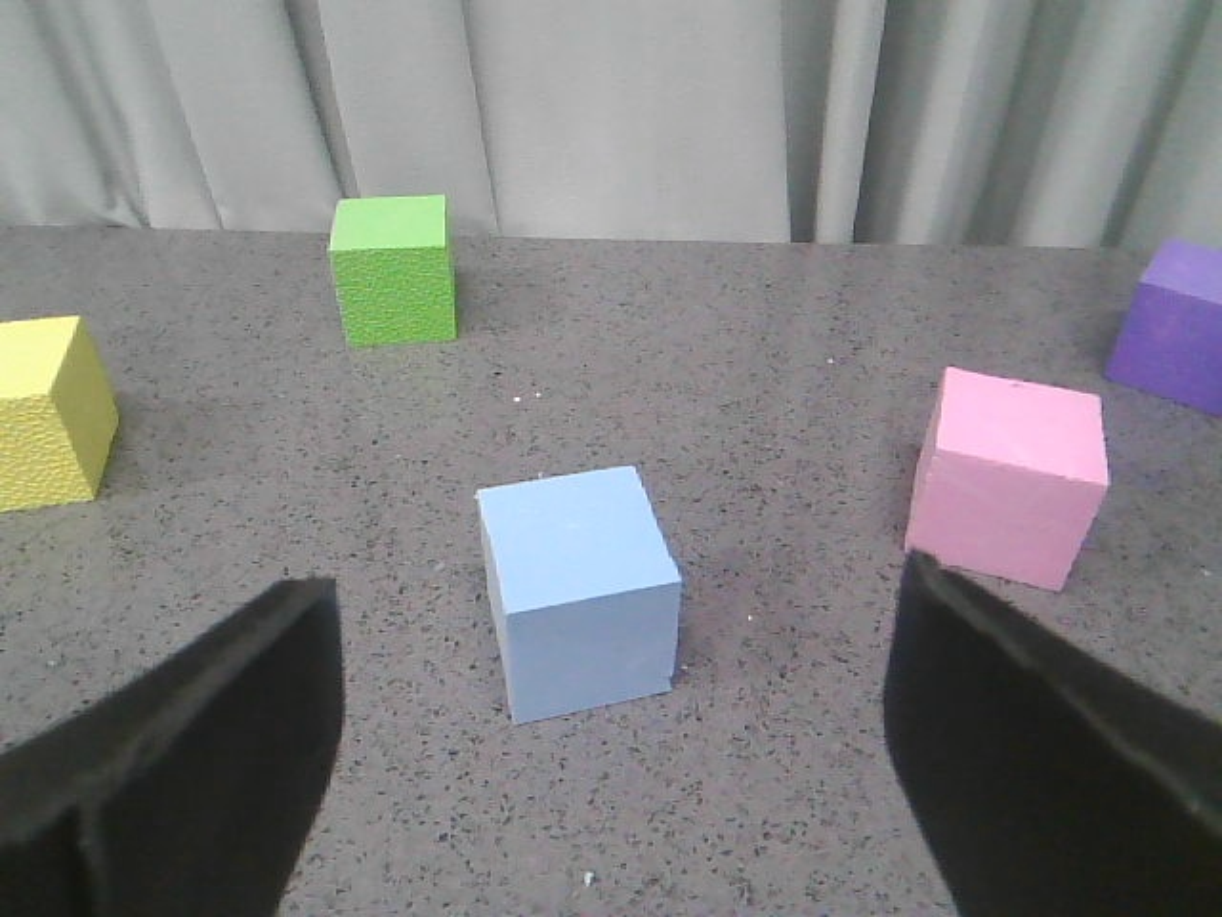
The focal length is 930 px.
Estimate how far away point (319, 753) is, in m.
0.10
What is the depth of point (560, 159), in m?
0.61
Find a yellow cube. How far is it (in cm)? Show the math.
Location: (58, 402)
Edges: (59, 318), (59, 503)
Apparent size = 503 - 318 = 185 px
True size ≈ 8.3 cm
Distance from the camera = focal length * true size / apparent size = 930 * 8.3 / 185 = 41.7 cm
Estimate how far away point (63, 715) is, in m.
0.33
